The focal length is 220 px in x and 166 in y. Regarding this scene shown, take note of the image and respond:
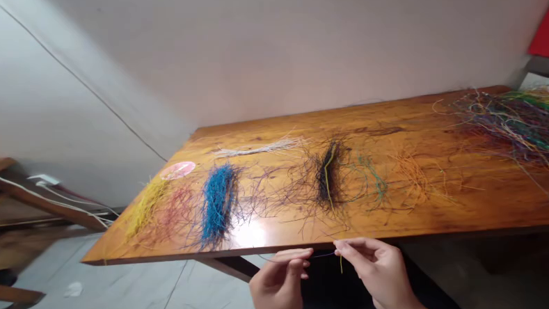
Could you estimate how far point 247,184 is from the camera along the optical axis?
1.887 feet

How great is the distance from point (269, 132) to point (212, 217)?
457 millimetres

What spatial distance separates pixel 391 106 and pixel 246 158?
570mm

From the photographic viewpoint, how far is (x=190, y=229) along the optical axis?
49.1cm

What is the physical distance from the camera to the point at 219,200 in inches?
20.10

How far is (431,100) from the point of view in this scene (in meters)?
0.718

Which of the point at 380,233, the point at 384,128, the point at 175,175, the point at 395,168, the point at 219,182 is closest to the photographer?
the point at 380,233

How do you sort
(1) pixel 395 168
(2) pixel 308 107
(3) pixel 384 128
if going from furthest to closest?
(2) pixel 308 107 > (3) pixel 384 128 > (1) pixel 395 168

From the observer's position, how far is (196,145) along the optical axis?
0.887m

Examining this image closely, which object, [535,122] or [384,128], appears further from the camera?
[384,128]

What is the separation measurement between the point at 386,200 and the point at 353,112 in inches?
20.35

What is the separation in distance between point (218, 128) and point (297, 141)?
1.300 feet

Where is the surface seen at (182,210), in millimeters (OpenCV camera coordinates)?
(-215, 179, 559)

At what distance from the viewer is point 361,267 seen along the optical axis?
0.233 m

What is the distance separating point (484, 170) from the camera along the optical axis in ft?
1.285

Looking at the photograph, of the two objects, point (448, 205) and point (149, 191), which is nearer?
point (448, 205)

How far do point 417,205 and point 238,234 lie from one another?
14.08 inches

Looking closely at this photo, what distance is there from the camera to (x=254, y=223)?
0.451 m

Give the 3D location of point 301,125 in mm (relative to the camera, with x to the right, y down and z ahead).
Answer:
(100, -137, 799)

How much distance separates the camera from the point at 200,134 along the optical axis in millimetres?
967

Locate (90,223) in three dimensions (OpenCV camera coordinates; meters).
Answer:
(-1.253, 0.645, 1.727)

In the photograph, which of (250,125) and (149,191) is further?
(250,125)

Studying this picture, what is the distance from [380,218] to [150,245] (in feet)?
1.548
